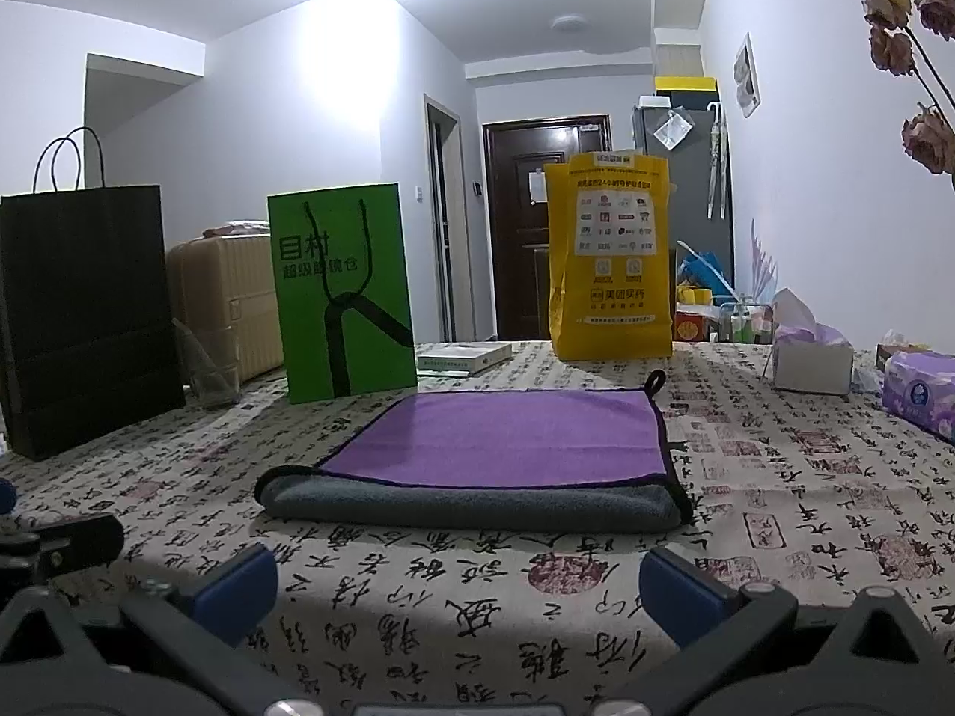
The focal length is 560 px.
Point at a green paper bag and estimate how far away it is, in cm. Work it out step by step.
Position in the image: (336, 240)
Edges: (277, 299), (407, 285)
Size in pixels = sqrt((407 - 277)^2 + (299 - 285)^2) = 131 px
Physical size ≈ 16.8 cm
Depth = focal length * physical size / size in pixels = 560 * 16.8 / 131 = 71.8 cm
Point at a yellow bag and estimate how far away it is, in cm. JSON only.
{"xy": [610, 287], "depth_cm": 76.4}
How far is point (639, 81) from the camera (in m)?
4.151
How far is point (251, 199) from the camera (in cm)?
318.0
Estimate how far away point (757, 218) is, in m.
2.265
